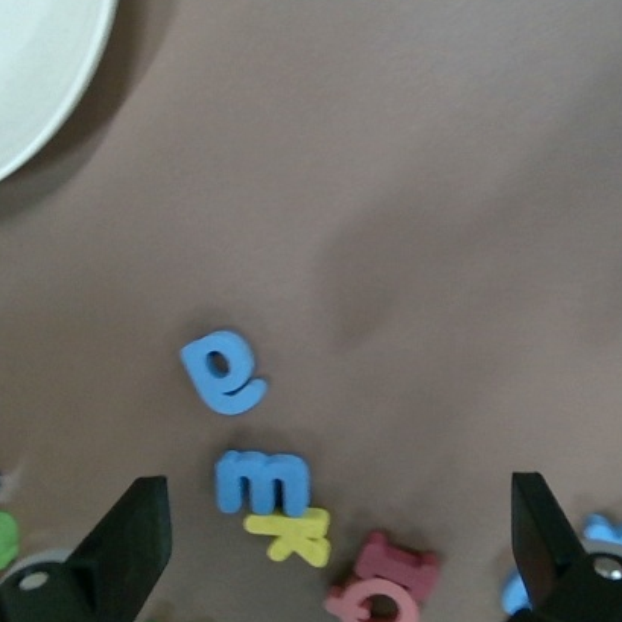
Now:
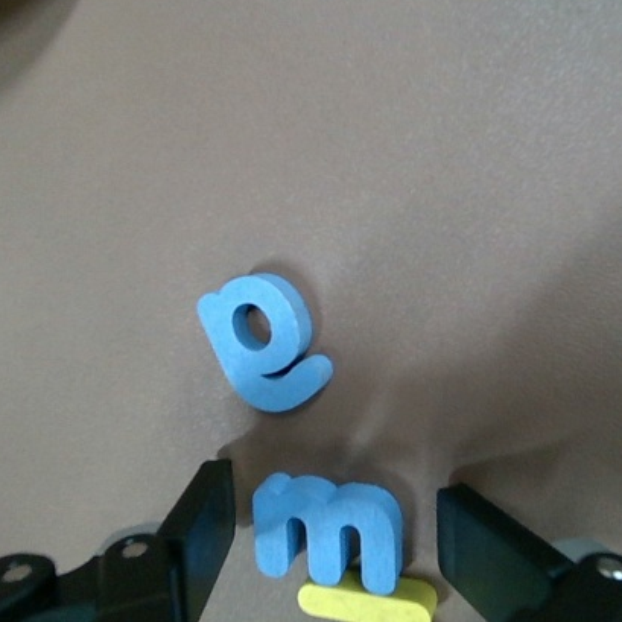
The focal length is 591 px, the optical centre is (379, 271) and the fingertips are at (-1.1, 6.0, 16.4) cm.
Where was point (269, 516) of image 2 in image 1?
[227, 477]
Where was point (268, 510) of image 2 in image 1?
[226, 473]
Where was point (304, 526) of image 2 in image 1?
[248, 480]
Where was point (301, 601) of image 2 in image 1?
[246, 526]
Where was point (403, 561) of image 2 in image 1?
[310, 498]
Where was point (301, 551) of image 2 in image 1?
[246, 496]
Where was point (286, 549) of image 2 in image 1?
[237, 495]
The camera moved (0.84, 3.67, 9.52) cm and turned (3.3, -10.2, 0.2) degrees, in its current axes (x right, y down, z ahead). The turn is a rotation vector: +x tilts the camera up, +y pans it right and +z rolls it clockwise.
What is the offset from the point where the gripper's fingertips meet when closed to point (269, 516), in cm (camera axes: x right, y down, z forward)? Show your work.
Same point in image 1: (227, 477)
Lens distortion: small
Corrected for the turn = (227, 477) rotated by (-3.3, 10.2, -0.2) degrees = (334, 510)
Parallax in x = 334 - 269 = 65 px
Pixels from centre = 334 - 379 = -45 px
Depth = (focal length × move right - pixels from centre × move ahead) / parallax = (591 × 0.84 - (-45) × 9.52) / 65 = (496.44 - (-428.4)) / 65 = 924.84 / 65 = 14.2 cm
Right of the camera = (x - centre x) × depth / focal length = (269 - 379) × 14.2 / 591 = -2.6 cm
Down from the camera = (y - centre y) × depth / focal length = (516 - 271) × 14.2 / 591 = 5.9 cm
Offset = (right, down, depth) - fingertips = (-2.6, 5.9, 14.2) - (-1.1, 6.0, 16.4) = (-1.5, -0.1, -2.2) cm
Between the fingers? yes
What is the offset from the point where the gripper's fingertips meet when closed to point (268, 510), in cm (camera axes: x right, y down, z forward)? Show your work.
Same point in image 1: (226, 473)
Lens distortion: small
Corrected for the turn = (226, 473) rotated by (-3.3, 10.2, -0.2) degrees = (333, 506)
Parallax in x = 333 - 268 = 65 px
Pixels from centre = 333 - 379 = -46 px
Depth = (focal length × move right - pixels from centre × move ahead) / parallax = (591 × 0.84 - (-46) × 9.52) / 65 = (496.44 - (-437.92)) / 65 = 934.36 / 65 = 14.4 cm
Right of the camera = (x - centre x) × depth / focal length = (268 - 379) × 14.4 / 591 = -2.7 cm
Down from the camera = (y - centre y) × depth / focal length = (510 - 271) × 14.4 / 591 = 5.8 cm
Offset = (right, down, depth) - fingertips = (-2.7, 5.8, 14.4) - (-1.1, 6.0, 16.4) = (-1.6, -0.2, -2.0) cm
Between the fingers? yes
